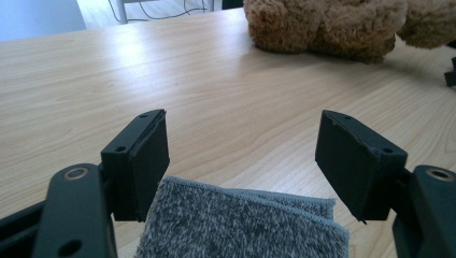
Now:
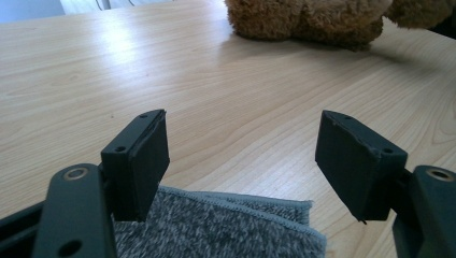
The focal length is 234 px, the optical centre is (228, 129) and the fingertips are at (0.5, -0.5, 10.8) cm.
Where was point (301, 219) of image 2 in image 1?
[326, 215]
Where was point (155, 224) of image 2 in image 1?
[198, 215]
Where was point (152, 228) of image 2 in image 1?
[194, 219]
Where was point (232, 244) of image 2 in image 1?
[266, 234]
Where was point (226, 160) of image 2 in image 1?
[253, 162]
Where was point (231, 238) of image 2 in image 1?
[265, 229]
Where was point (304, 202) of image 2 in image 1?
[329, 200]
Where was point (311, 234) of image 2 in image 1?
[336, 228]
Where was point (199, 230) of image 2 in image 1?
[236, 222]
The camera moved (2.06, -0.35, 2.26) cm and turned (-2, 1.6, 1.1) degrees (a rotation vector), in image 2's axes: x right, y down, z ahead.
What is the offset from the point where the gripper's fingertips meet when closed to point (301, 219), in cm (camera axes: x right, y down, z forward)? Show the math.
Match in image 1: (326, 215)
Lens distortion: small
Without the rotation = (326, 215) rotated by (2, -1.6, -1.1) degrees = (319, 203)
Disparity in x = 319 - 301 = 18 px
Pixels from centre = 319 - 228 = 91 px
Depth = (focal length * move right - pixels from centre * move ahead) / disparity = (234 * 2.06 - 91 * 2.26) / 18 = (482.04 - 205.66) / 18 = 276.38 / 18 = 15.4 cm
Right of the camera = (x - centre x) * depth / focal length = (301 - 228) * 15.4 / 234 = 4.8 cm
Down from the camera = (y - centre y) * depth / focal length = (219 - 129) * 15.4 / 234 = 5.9 cm
Offset = (right, down, depth) - fingertips = (4.8, 5.9, 15.4) - (0.5, -0.5, 10.8) = (4.3, 6.4, 4.6) cm
Between the fingers? no
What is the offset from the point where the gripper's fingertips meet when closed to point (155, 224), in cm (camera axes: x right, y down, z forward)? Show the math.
Match in image 1: (198, 215)
Lens distortion: small
Without the rotation = (198, 215) rotated by (2, -1.6, -1.1) degrees = (193, 207)
Disparity in x = 193 - 155 = 38 px
Pixels from centre = 193 - 228 = -35 px
Depth = (focal length * move right - pixels from centre * move ahead) / disparity = (234 * 2.06 - (-35) * 2.26) / 38 = (482.04 - (-79.1)) / 38 = 561.14 / 38 = 14.8 cm
Right of the camera = (x - centre x) * depth / focal length = (155 - 228) * 14.8 / 234 = -4.6 cm
Down from the camera = (y - centre y) * depth / focal length = (224 - 129) * 14.8 / 234 = 6.0 cm
Offset = (right, down, depth) - fingertips = (-4.6, 6.0, 14.8) - (0.5, -0.5, 10.8) = (-5.1, 6.5, 4.0) cm
Between the fingers? no
